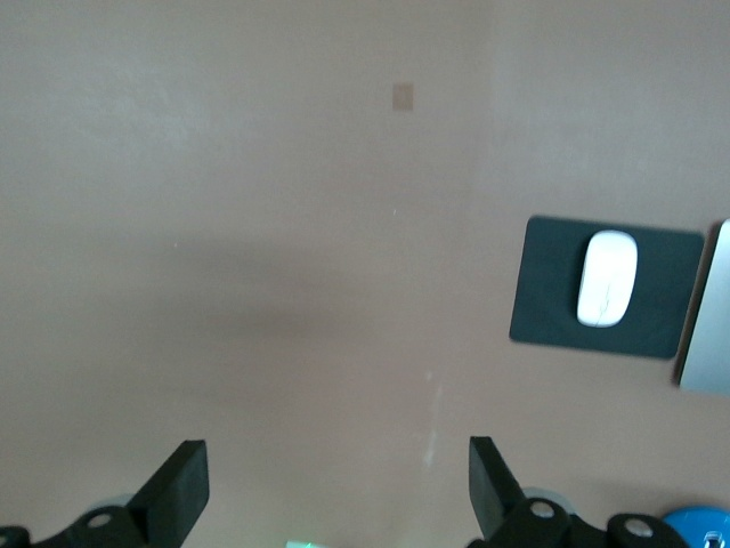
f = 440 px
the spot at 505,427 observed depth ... 59.0 cm
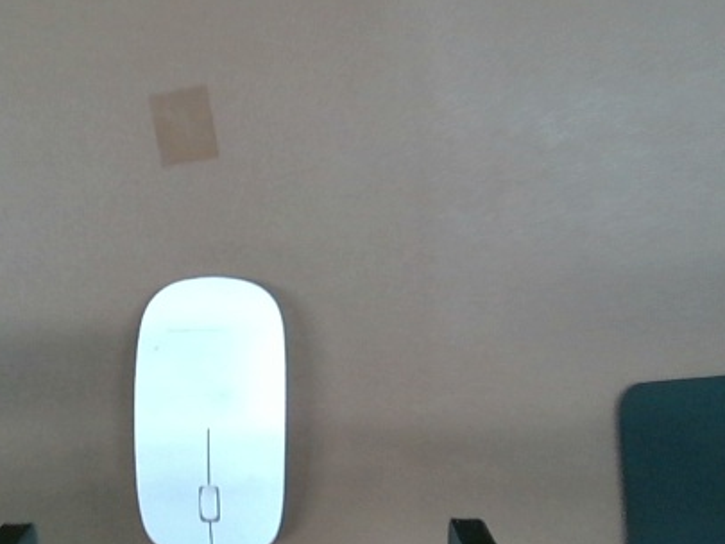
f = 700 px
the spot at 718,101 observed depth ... 29.9 cm
